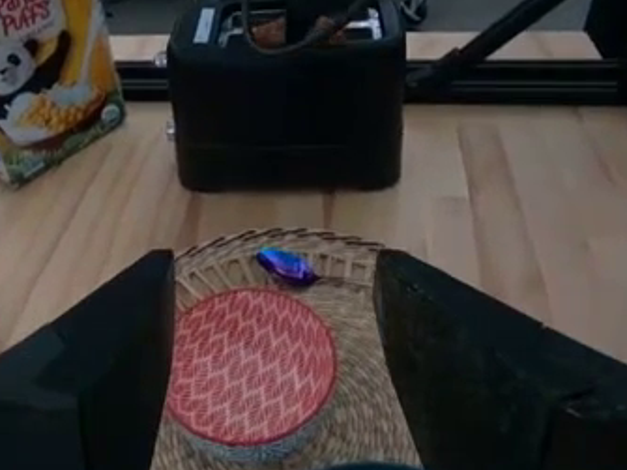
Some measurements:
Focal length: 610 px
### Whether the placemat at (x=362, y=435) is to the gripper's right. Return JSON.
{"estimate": true}

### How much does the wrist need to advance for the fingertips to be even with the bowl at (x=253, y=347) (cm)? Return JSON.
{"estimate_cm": 24.6}

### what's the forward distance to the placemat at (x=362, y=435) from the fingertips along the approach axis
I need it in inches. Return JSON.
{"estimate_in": 9.1}

